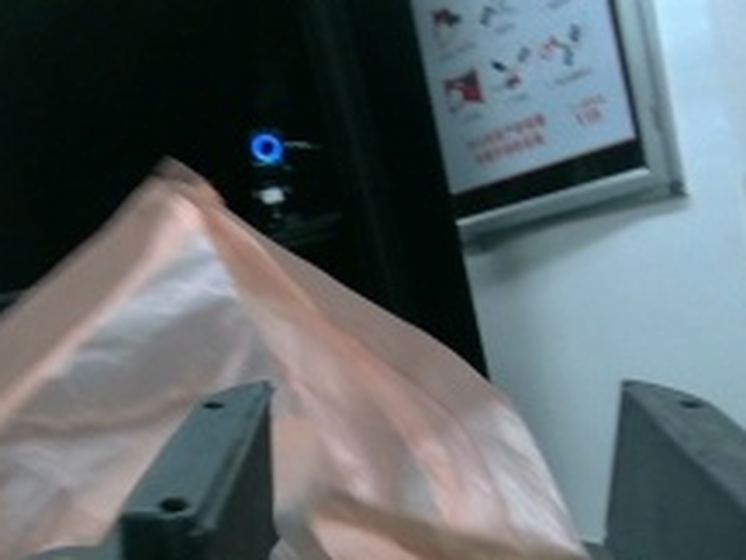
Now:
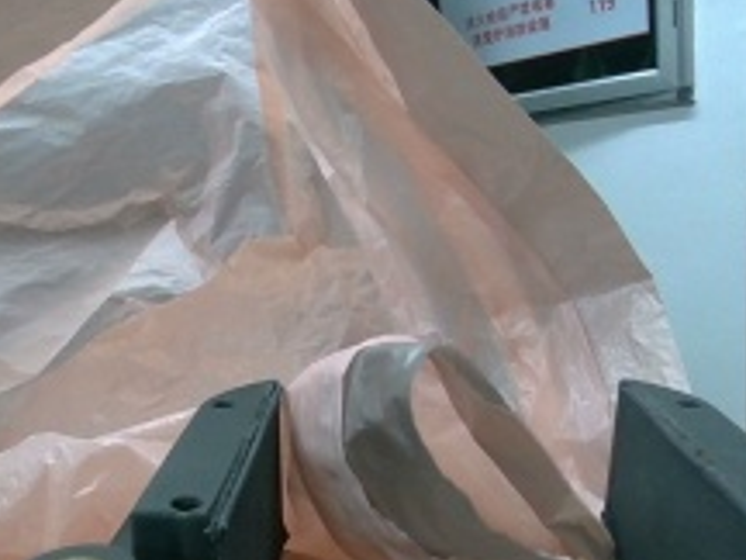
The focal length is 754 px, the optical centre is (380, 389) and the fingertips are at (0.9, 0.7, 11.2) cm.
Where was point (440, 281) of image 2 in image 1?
[366, 428]
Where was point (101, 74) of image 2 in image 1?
[143, 315]
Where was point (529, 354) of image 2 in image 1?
[439, 469]
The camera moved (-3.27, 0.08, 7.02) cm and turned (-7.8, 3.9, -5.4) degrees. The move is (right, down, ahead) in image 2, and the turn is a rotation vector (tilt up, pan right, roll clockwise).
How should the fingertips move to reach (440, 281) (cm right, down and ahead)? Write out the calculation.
In image 1: (366, 428)
Lens distortion: small
With the camera's turn undone = (366, 428) rotated by (7.8, -3.9, 5.4) degrees = (316, 321)
Parallax in x = 316 - 440 = -124 px
Pixels from centre = 316 - 380 = -64 px
Depth = (focal length × move right - pixels from centre × move ahead) / parallax = (754 × (-3.27) - (-64) × 7.02) / (-124) = (-2465.58 - (-449.28)) / (-124) = -2016.3 / (-124) = 16.3 cm
Right of the camera = (x - centre x) × depth / focal length = (440 - 380) × 16.3 / 754 = 1.3 cm
Down from the camera = (y - centre y) × depth / focal length = (281 - 389) × 16.3 / 754 = -2.3 cm
From the fingertips = (right, down, depth) - fingertips = (1.3, -2.3, 16.3) - (0.9, 0.7, 11.2) = (0.4, -3.0, 5.1) cm
Between the fingers? no
